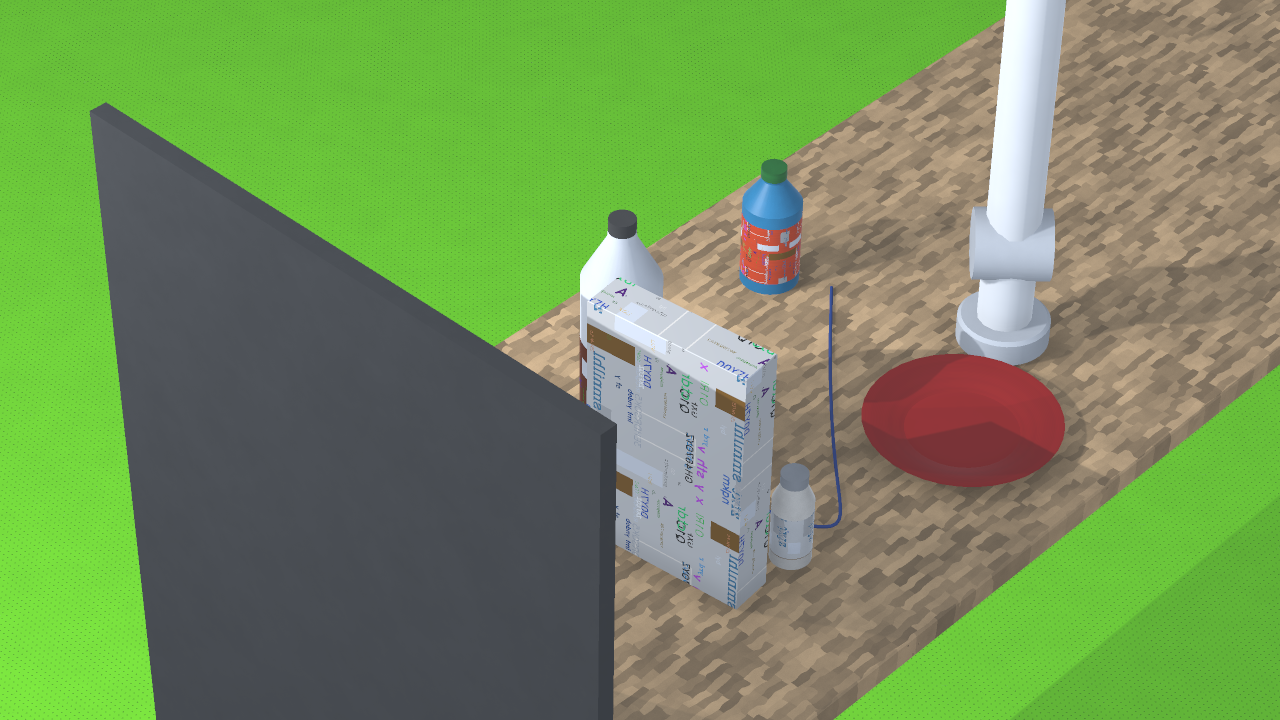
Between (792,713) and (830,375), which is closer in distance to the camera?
(792,713)

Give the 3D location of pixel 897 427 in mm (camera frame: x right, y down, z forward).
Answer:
(283, 74, 3766)

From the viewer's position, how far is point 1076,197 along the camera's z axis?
4104mm

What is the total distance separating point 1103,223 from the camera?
406.5 centimetres

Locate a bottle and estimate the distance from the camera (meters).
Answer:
(771,232), 3.894 meters

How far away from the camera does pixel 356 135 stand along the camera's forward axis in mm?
5703

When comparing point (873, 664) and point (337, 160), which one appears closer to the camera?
point (873, 664)

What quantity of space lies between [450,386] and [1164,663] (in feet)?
6.67

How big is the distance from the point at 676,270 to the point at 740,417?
623mm

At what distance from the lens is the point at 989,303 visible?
3836 mm

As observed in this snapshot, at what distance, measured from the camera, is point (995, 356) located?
12.624 feet

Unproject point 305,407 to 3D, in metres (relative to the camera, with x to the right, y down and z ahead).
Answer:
(-0.312, 0.044, 3.192)

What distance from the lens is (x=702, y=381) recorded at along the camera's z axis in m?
3.39

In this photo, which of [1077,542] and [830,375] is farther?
[1077,542]

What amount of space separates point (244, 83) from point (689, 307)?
2.06 metres

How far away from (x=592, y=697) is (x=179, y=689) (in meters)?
0.74

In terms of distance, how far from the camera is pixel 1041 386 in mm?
3805

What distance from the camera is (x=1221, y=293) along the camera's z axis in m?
3.97
